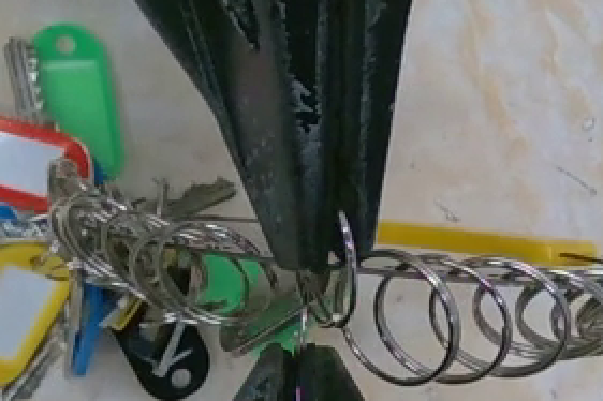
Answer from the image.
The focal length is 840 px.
**After a quarter turn clockwise of the image, which of the yellow-tagged key near x=18, y=294 or the green-tagged key near x=76, y=69 lies closer to the right edge?**
the green-tagged key

**If you crop this photo from the top edge downward, is the yellow-tagged key near x=18, y=294 the last of the two to be cut away, compared with the green-tagged key near x=76, y=69?**
yes

